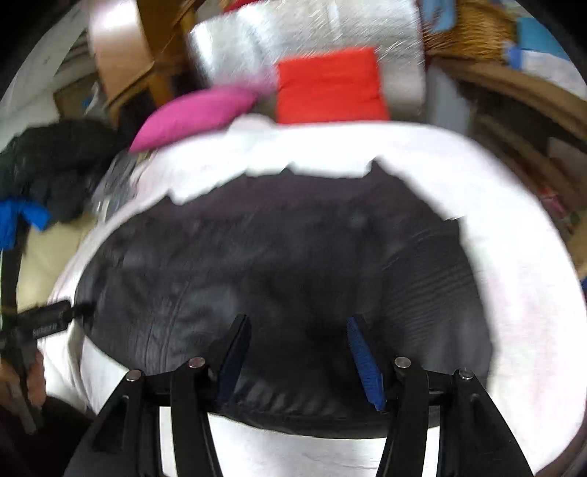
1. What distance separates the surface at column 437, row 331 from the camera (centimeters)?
11.6 centimeters.
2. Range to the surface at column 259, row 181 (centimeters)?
37.2 centimeters.
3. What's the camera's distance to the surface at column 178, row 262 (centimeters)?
22.5 centimeters.
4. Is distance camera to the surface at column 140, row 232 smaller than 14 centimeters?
No.
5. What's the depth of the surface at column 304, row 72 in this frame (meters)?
0.665 meters.
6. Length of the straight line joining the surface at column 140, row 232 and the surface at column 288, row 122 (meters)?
0.614 meters.
